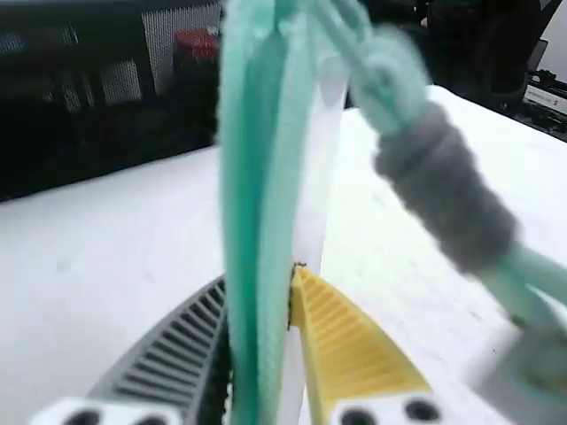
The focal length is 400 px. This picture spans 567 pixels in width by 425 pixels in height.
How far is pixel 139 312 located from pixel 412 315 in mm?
240

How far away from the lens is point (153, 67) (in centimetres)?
53.9

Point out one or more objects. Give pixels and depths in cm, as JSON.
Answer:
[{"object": "pouch", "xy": [258, 177], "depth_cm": 9.9}]

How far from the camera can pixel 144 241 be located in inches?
17.04

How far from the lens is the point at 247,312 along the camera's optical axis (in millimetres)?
105

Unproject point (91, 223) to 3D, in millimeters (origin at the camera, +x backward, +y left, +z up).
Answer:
(-457, 220, -12)

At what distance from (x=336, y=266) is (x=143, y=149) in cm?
38.8

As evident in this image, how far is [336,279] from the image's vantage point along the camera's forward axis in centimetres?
38.5

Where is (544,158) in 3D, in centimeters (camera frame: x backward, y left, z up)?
(-59.2, -38.3, 8.0)

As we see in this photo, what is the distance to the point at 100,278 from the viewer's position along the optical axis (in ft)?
1.272

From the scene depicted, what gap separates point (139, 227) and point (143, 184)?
3.56 inches

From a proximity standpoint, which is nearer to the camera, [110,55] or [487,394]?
[487,394]

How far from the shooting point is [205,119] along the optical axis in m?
0.656

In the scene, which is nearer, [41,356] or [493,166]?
[41,356]

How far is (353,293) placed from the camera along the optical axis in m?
0.371

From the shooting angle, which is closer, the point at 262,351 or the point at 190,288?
the point at 262,351

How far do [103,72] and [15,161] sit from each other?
6.91 inches

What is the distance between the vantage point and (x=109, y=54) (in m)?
0.486
